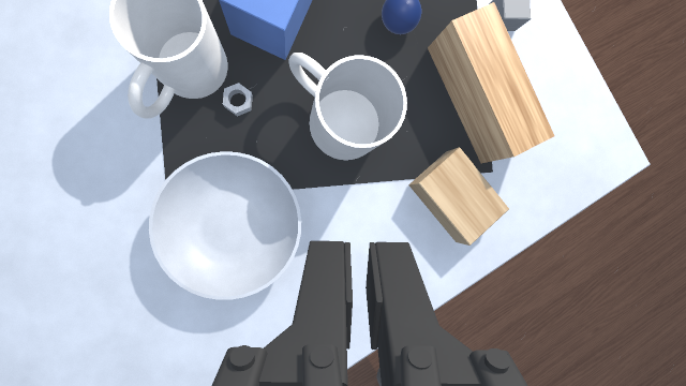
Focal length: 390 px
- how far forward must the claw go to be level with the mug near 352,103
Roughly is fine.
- About 300 mm along the axis.
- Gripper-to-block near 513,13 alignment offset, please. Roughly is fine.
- Go 175 mm right and 35 mm up.
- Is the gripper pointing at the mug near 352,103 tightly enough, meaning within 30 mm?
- No.
